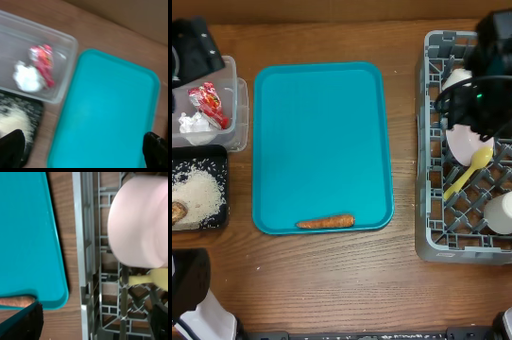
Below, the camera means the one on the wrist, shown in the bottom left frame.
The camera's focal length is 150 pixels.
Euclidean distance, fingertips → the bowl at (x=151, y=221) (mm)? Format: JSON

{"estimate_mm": 98}

